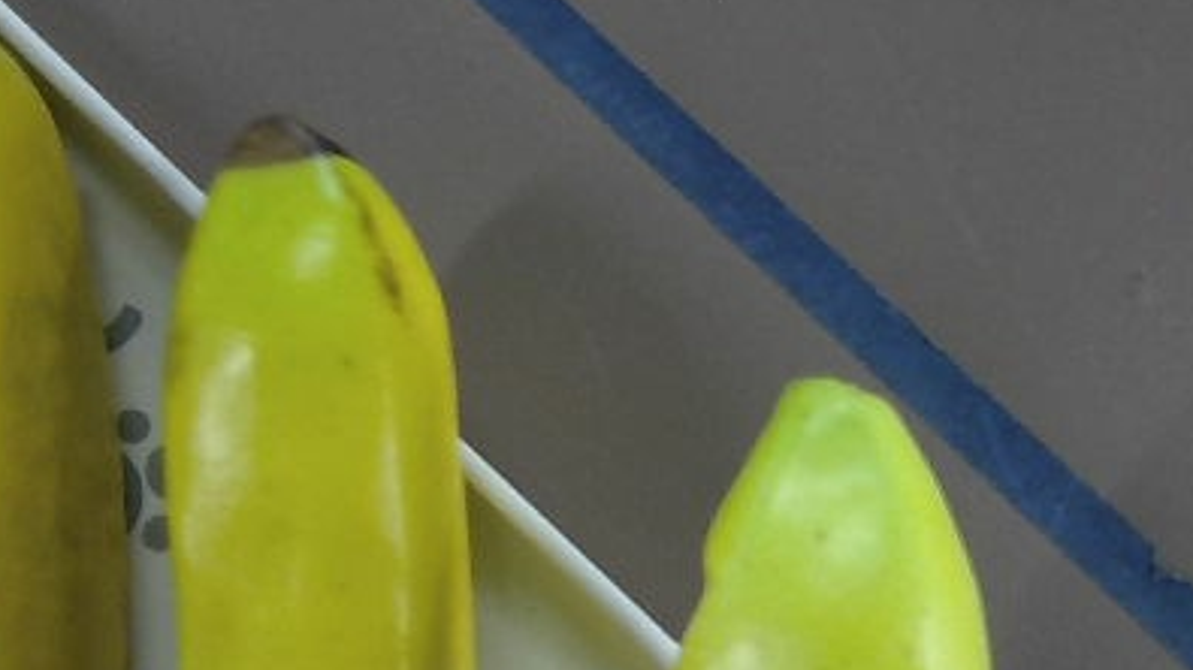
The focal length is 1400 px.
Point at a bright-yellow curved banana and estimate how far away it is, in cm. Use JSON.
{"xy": [315, 517], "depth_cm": 15.6}
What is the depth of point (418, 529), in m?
0.159
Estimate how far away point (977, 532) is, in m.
0.204
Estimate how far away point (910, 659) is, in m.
0.132
